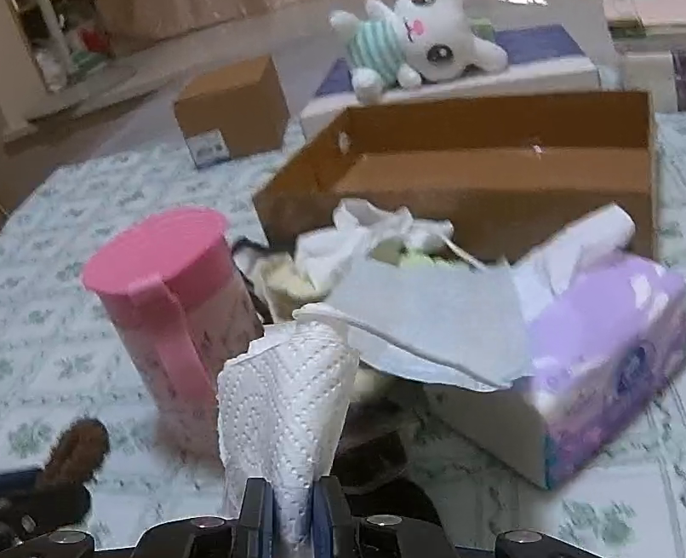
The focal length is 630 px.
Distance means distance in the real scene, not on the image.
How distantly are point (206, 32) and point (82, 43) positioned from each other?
48.3cm

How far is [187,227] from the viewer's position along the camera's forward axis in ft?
1.231

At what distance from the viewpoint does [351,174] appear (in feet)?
2.276

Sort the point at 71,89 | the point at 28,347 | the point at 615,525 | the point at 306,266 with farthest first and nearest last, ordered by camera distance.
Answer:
the point at 71,89 > the point at 28,347 > the point at 306,266 > the point at 615,525

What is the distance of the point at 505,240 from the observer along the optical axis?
470mm

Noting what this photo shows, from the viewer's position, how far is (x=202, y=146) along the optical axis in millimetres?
833

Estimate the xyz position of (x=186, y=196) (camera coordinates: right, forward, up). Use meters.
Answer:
(-0.195, 0.786, 0.106)

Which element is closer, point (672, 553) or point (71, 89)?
point (672, 553)

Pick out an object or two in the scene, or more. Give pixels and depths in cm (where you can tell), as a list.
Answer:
- white embossed paper towel [284,407]
- face mask [429,313]
- tissue box [608,382]: 29.3 cm

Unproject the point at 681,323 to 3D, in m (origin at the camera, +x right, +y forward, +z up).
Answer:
(0.191, 0.322, -0.021)

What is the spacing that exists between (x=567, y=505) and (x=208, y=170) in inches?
26.35

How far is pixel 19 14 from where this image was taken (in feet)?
6.053

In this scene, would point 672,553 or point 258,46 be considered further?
point 258,46

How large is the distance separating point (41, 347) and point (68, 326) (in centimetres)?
3.5

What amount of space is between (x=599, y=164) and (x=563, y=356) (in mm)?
354

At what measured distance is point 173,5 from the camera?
2263mm

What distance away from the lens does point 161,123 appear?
1104 mm

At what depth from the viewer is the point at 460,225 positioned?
48.0 centimetres
